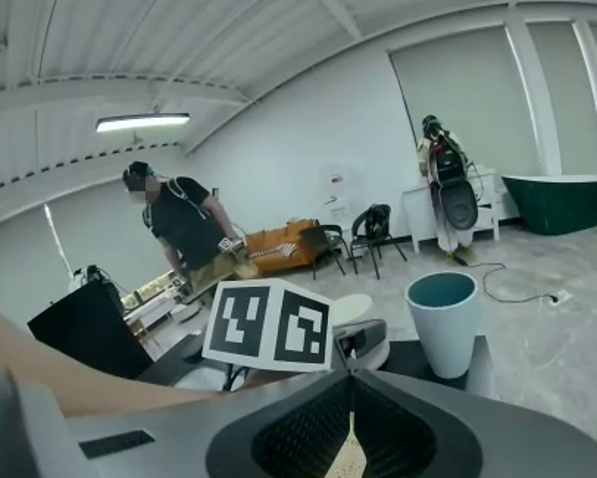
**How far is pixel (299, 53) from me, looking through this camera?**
approximately 2488 mm

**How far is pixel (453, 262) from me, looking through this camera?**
approximately 1768 mm

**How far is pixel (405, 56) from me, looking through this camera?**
approximately 2118 mm

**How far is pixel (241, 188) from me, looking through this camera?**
approximately 3843 mm

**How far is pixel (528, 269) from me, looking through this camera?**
approximately 1114 mm

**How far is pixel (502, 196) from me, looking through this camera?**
approximately 1864 mm

